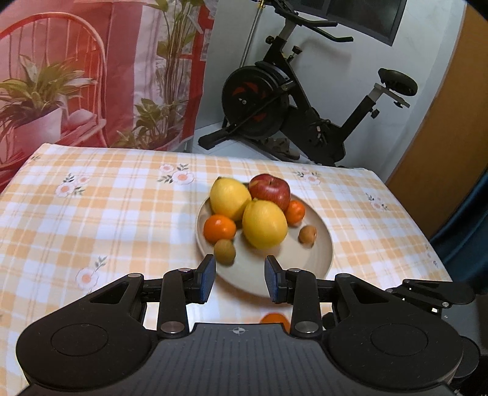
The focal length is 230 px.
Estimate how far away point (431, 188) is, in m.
0.631
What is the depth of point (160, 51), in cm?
58.7
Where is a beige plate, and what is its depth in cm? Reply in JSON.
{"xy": [244, 274], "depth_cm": 27.4}
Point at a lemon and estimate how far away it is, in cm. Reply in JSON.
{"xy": [229, 196], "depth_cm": 29.7}
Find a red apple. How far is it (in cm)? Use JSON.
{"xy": [267, 187], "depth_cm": 31.7}
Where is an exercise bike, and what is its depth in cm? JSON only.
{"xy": [256, 92], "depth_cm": 121.0}
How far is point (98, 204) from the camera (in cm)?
30.0
